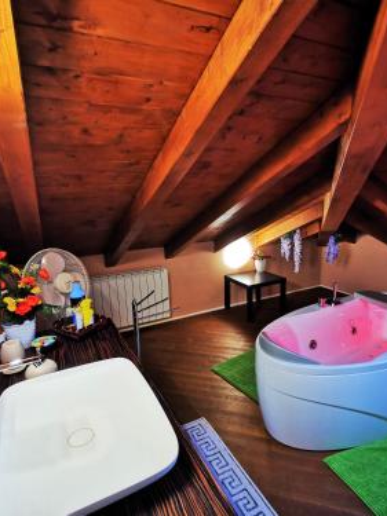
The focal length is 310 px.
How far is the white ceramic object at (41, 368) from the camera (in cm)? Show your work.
Edges: (24, 373), (57, 363)
Real span ≈ 16.2 cm
Apparent span = √((57 - 24)² + (373 - 363)²) = 34 px
Depth = focal length · real span / apparent span = 310 · 16.2 / 34 = 147.7 cm
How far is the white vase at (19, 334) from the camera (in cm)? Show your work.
Edges: (3, 333), (35, 333)
Real span ≈ 19.4 cm
Apparent span = 35 - 3 = 32 px
Depth = focal length · real span / apparent span = 310 · 19.4 / 32 = 187.9 cm
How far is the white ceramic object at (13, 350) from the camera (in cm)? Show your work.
Edges: (0, 351), (24, 351)
Real span ≈ 13.5 cm
Apparent span = 24 - 0 = 24 px
Depth = focal length · real span / apparent span = 310 · 13.5 / 24 = 174.4 cm
